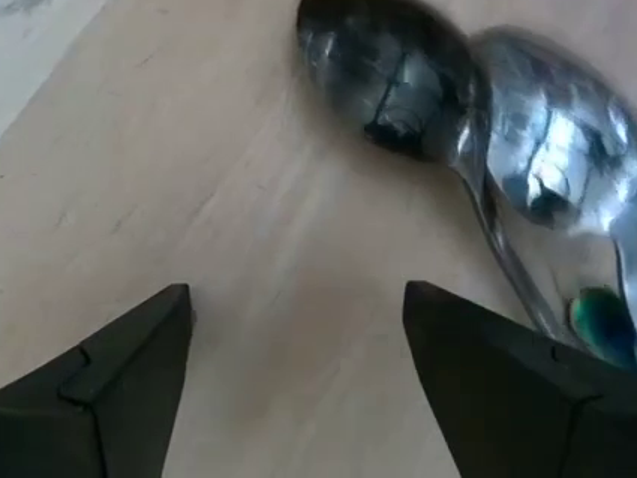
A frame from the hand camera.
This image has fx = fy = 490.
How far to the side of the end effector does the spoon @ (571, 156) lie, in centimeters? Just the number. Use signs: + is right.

5.8

